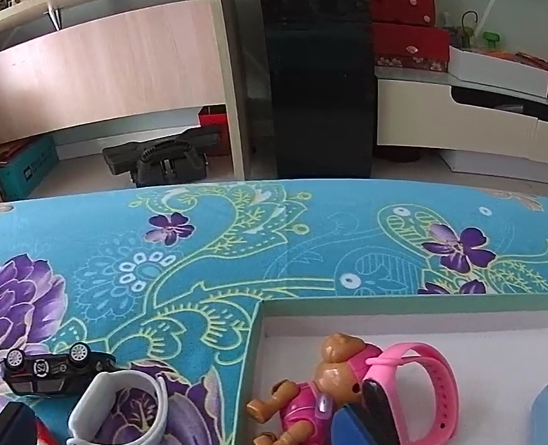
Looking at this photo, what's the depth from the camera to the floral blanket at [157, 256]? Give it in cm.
Depth: 30.0 cm.
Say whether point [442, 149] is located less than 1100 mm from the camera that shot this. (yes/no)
No
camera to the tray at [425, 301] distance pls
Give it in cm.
Depth: 22.5 cm.
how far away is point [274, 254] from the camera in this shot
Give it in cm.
Depth: 29.9 cm.
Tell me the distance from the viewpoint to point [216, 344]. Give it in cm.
The depth is 23.6 cm.
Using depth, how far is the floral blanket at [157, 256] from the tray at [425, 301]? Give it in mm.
Around 202 mm.
